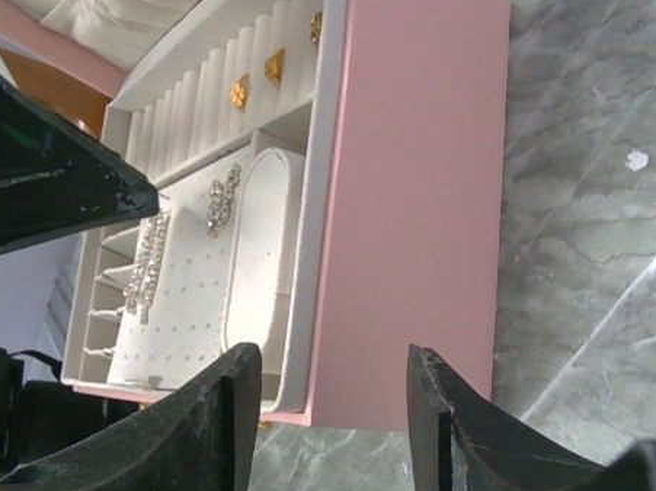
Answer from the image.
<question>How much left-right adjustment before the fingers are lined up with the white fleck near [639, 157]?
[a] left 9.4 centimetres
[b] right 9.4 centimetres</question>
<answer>[b] right 9.4 centimetres</answer>
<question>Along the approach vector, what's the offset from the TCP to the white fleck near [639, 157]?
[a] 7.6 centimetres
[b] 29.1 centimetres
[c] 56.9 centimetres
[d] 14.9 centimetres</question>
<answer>[a] 7.6 centimetres</answer>
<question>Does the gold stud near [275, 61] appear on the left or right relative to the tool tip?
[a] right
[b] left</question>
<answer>[b] left</answer>
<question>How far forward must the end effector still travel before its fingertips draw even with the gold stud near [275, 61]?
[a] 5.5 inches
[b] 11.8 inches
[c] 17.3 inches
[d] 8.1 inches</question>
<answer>[a] 5.5 inches</answer>
